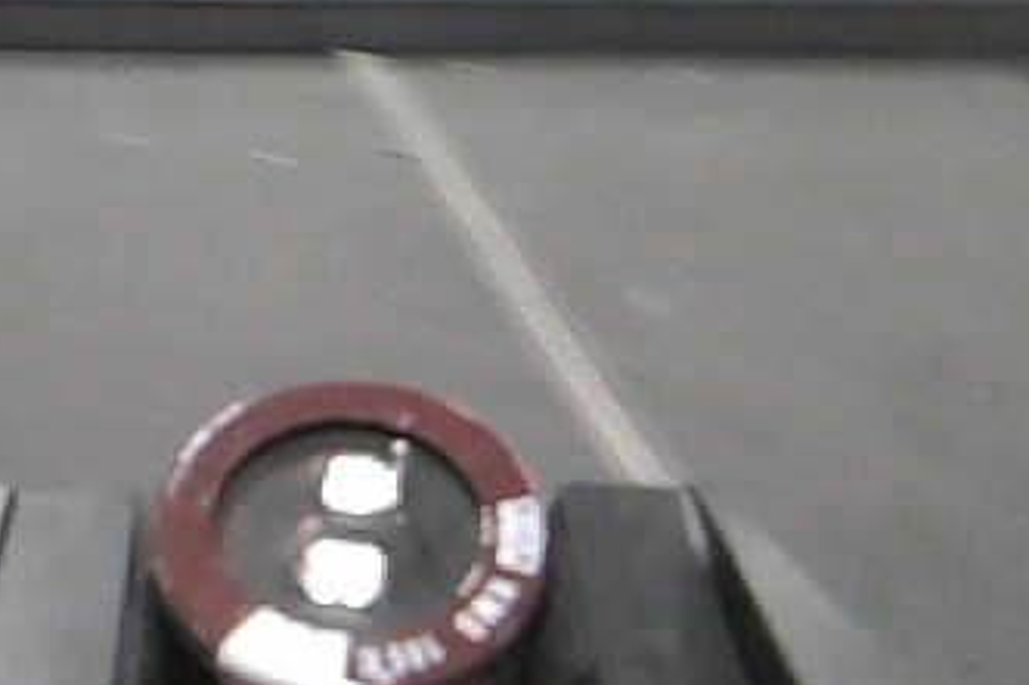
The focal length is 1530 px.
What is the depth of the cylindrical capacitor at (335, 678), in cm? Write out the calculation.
Real span ≈ 2.4 cm
Endpoints: (178, 678), (519, 678)
Span in the image = 519 - 178 = 341 px
Depth = focal length * real span / span in the image = 1530 * 2.4 / 341 = 10.8 cm
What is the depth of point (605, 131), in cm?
101.1
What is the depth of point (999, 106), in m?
1.11
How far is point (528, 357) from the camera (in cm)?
74.3
